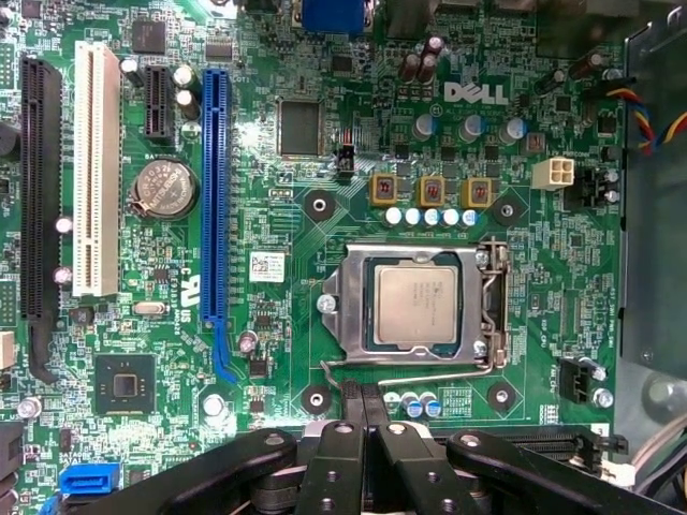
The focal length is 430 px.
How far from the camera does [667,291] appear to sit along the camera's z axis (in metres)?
0.165

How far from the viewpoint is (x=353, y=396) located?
0.494 ft

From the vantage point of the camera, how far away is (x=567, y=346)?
0.176 metres

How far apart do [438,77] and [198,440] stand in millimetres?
171

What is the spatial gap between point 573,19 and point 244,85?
123mm

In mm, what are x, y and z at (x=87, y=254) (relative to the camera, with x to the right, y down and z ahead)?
(-88, -4, 146)

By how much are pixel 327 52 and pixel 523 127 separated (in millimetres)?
82

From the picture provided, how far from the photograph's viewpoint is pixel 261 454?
9.8 cm

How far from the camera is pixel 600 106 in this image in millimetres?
175

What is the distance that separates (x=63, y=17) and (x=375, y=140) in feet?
0.410

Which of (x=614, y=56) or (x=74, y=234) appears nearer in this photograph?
(x=74, y=234)

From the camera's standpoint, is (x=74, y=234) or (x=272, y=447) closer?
(x=272, y=447)

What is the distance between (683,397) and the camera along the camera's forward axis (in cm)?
19.2

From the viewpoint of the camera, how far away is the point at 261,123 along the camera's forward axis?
16.3cm

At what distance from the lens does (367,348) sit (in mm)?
165

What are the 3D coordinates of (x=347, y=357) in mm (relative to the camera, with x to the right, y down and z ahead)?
(2, 36, 165)

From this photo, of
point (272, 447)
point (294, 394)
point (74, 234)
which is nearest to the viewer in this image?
point (272, 447)

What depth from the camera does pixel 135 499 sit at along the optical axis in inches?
3.14

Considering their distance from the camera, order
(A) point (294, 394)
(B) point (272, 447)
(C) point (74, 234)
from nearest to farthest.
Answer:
(B) point (272, 447)
(C) point (74, 234)
(A) point (294, 394)

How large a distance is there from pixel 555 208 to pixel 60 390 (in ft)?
0.679

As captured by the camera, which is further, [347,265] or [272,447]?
[347,265]

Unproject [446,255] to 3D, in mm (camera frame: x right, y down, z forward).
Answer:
(41, -4, 167)

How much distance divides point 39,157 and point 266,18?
0.097m
